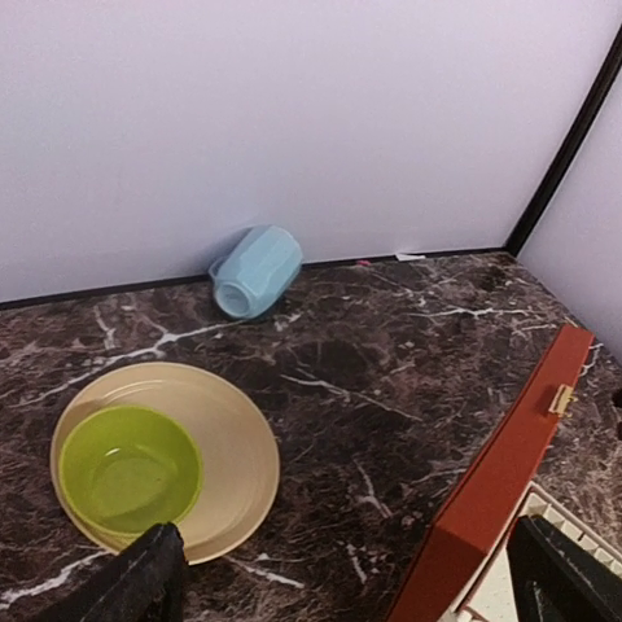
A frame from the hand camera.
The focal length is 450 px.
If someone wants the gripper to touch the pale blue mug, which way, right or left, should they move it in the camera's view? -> left
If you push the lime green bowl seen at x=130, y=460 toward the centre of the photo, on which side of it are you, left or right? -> left
